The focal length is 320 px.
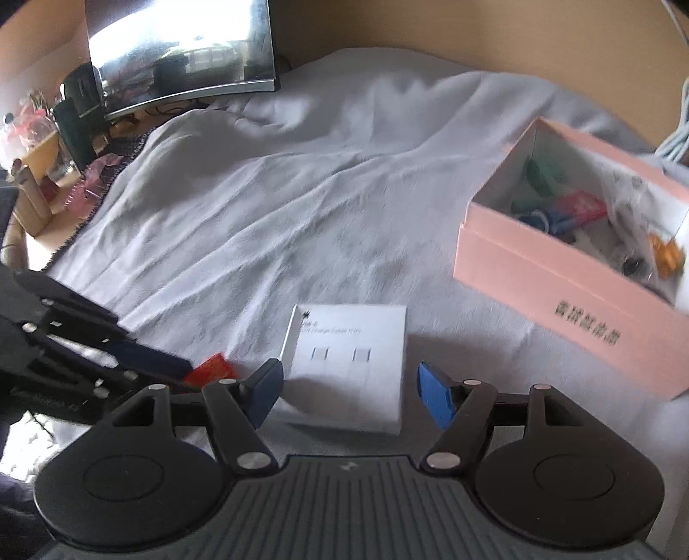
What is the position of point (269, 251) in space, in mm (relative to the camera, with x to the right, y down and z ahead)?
(-67, -34, 260)

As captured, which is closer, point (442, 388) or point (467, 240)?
point (442, 388)

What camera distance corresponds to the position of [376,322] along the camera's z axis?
15.4 cm

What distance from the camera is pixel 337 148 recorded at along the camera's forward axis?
365 millimetres

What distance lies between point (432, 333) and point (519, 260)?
0.070m

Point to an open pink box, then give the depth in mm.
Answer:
(572, 275), 147 mm

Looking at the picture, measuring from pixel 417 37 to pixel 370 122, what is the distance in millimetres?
147

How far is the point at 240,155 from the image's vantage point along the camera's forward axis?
376 mm

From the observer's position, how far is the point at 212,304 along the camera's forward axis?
0.231 meters

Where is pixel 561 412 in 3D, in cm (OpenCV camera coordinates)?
(5.8, 3.3, 7.0)

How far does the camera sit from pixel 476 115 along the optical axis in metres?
0.306

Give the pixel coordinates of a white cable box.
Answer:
(351, 357)

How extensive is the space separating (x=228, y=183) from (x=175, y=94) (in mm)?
319

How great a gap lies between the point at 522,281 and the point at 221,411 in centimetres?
17.6

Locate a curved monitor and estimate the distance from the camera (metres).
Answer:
(181, 47), 0.366 metres

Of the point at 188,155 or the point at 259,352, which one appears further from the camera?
the point at 188,155

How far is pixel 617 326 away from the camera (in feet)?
0.458

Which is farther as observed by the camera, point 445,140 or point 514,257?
point 445,140

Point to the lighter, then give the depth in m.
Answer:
(211,368), 0.183 m

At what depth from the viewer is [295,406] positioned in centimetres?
13.5

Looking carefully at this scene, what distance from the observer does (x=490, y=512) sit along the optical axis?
0.042 meters
